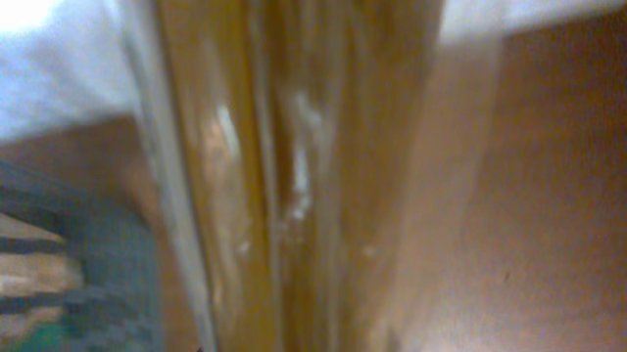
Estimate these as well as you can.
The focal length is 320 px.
distance camera the point at (x=479, y=238)
(1) 180 mm (2) 678 mm (3) 349 mm
-> 3
Would the point at (x=585, y=73) be more than 200 mm from the camera in this shot?
(1) Yes (2) No
-> 1
Compute the depth of the point at (x=562, y=162) in camera coordinates.
(1) 358 mm (2) 111 mm (3) 199 mm
-> 1
distance from camera to the point at (x=605, y=277)?
(1) 174 mm (2) 326 mm
-> 2
how far away is the point at (x=518, y=138) from the camera in this shot
(1) 207 mm (2) 370 mm
-> 2
